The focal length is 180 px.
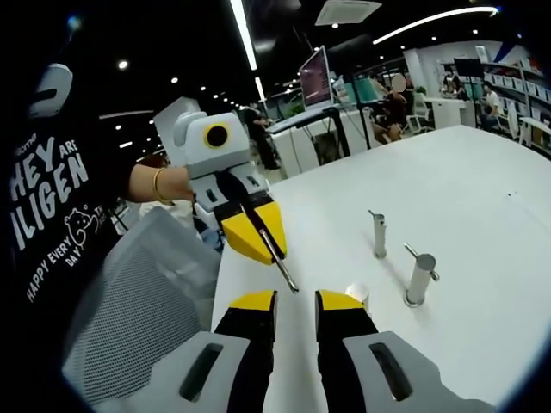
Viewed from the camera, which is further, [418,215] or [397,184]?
[397,184]

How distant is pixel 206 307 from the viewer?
260mm

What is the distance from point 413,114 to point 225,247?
2.690 metres

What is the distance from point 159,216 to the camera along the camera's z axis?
0.918 ft

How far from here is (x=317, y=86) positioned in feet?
2.001

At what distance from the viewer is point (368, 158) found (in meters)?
0.509

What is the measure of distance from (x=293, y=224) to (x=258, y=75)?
5272 millimetres

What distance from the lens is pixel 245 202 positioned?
158 mm

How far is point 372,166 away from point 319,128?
1629mm

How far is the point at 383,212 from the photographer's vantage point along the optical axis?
0.285 meters

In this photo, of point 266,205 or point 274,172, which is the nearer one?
point 266,205

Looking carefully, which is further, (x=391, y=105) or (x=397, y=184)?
(x=391, y=105)

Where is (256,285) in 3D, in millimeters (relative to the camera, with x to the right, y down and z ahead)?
(-45, 110, 250)

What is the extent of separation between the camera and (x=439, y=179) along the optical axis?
29.3 cm

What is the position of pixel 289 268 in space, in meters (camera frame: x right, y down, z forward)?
(0.004, 0.085, 0.258)

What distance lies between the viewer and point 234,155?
0.191m
